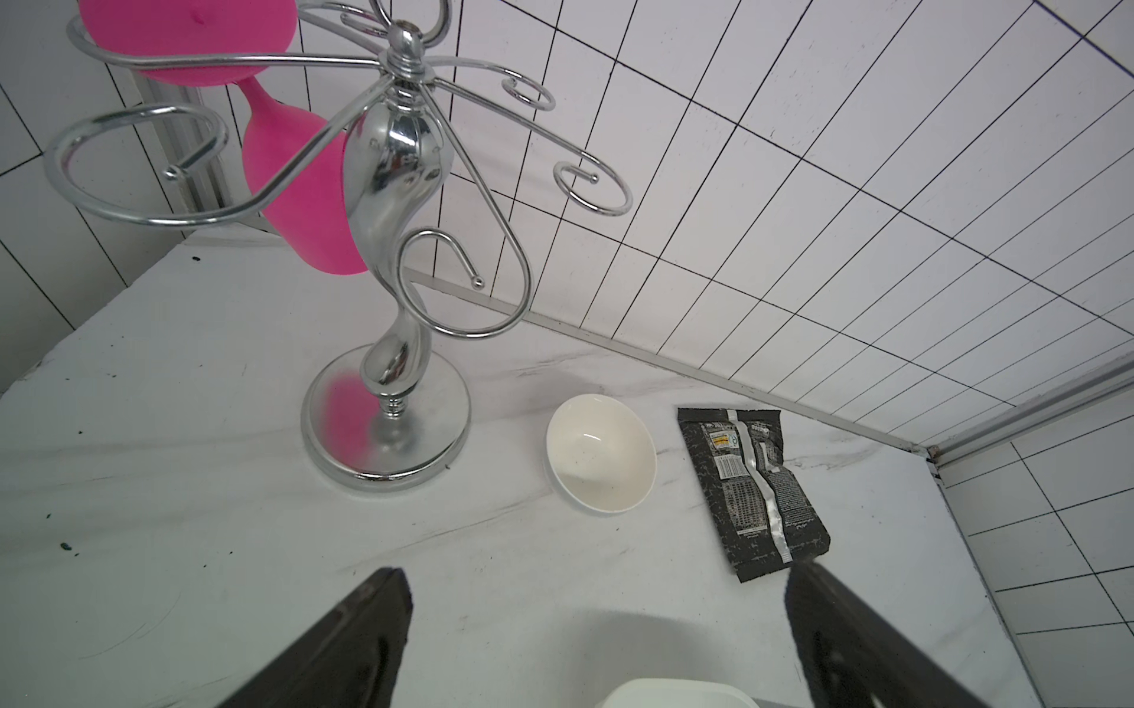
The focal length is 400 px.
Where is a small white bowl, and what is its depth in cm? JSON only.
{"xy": [600, 443], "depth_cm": 44.3}
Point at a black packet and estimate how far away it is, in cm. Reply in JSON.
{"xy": [765, 547], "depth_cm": 46.3}
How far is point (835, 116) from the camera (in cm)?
38.0
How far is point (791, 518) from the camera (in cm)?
49.7
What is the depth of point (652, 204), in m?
0.452
